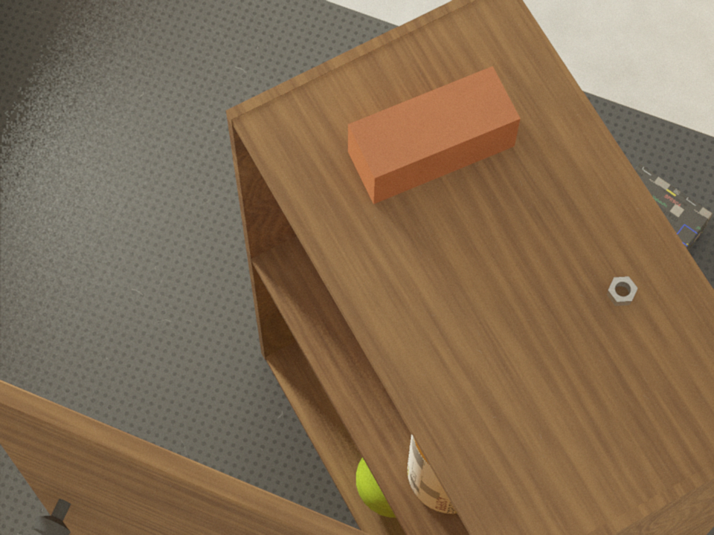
physical length of the block seen at <433, 134>	106 millimetres
the block seen at <433, 134> breadth	55 millimetres
